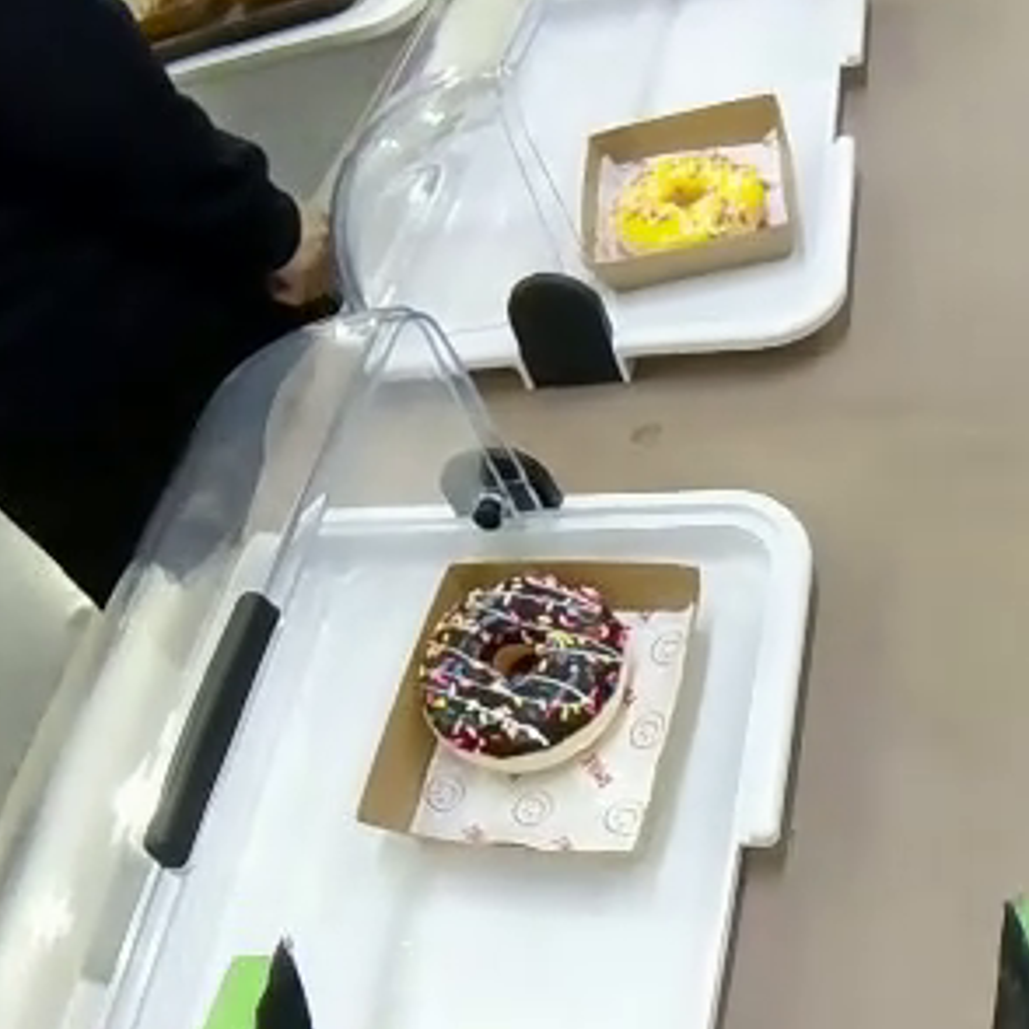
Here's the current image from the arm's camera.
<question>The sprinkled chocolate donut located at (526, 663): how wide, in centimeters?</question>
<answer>About 9.0 centimeters.</answer>
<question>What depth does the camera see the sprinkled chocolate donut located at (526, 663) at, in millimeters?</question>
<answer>About 578 millimeters.</answer>
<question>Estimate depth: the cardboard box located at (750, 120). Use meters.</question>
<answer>About 0.795 meters.</answer>
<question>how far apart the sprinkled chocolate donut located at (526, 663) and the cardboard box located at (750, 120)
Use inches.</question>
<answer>About 16.6 inches.</answer>
